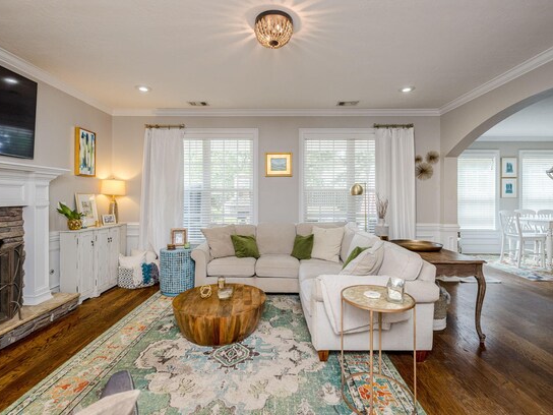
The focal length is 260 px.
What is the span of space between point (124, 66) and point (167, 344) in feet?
9.53

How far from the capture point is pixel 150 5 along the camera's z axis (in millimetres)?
1956

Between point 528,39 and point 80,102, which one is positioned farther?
point 80,102

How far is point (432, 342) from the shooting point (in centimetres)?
225

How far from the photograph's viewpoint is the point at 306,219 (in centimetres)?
440

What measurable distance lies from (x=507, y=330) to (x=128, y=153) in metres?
5.52

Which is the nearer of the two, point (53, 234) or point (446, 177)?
point (53, 234)

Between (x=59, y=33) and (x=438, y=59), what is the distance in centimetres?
361

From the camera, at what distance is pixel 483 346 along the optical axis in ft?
7.63

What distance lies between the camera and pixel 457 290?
12.2ft

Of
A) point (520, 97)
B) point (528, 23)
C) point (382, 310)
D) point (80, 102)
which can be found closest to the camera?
point (382, 310)

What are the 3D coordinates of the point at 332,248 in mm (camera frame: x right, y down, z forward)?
(760, 554, 3528)

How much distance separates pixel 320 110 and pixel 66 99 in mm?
3575

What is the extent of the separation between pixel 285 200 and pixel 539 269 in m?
4.92

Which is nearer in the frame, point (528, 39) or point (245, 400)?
point (245, 400)

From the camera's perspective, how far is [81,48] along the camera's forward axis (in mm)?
2550

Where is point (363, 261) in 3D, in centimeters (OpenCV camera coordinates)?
(73, 46, 220)

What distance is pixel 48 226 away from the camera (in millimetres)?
2982

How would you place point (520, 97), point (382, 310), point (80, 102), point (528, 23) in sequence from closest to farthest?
point (382, 310)
point (528, 23)
point (520, 97)
point (80, 102)

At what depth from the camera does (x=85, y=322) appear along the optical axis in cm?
278

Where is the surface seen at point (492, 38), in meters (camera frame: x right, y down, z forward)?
(1.94, -1.52, 2.36)

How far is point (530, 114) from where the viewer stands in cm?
453

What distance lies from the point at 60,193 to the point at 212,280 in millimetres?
2245
